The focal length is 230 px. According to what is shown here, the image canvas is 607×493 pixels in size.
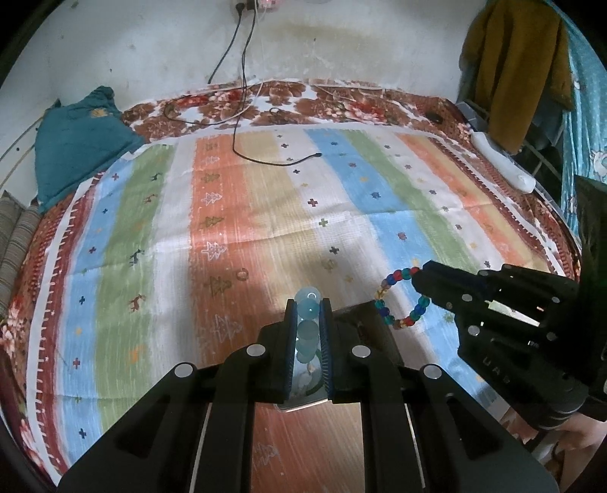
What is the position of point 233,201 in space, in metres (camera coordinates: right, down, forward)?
(-0.140, -0.092, 0.422)

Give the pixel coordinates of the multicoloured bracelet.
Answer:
(398, 300)

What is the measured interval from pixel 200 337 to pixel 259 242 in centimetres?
17.6

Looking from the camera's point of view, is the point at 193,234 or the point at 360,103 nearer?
the point at 193,234

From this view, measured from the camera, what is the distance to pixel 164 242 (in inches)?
13.33

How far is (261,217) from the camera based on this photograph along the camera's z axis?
1.324 ft

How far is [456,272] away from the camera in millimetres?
139

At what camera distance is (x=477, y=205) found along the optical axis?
0.536 metres

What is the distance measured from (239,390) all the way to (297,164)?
1.706 feet

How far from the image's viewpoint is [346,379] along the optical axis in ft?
0.219

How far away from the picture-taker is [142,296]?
11.05 inches

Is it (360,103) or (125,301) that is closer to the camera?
(125,301)

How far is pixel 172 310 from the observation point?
277mm

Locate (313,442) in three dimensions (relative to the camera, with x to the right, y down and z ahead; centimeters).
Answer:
(0.7, 21.9, 19.9)

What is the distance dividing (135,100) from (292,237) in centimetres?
96.5

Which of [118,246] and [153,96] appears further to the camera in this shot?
[153,96]

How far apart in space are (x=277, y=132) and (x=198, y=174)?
278 mm

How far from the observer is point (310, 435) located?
8.06 inches

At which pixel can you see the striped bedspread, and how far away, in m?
[266,212], 0.412 m
